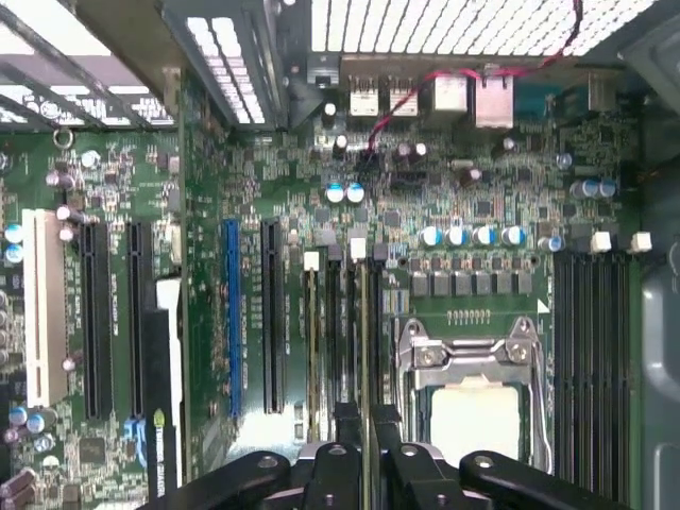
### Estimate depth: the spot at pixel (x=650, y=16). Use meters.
0.142 m

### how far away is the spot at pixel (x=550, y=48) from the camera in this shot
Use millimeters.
165 mm

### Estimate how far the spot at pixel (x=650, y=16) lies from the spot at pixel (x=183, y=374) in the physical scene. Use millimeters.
196 mm

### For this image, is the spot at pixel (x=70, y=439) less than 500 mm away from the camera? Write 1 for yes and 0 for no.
1

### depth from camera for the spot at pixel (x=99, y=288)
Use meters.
0.192 m

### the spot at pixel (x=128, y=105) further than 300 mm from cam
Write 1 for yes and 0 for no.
0

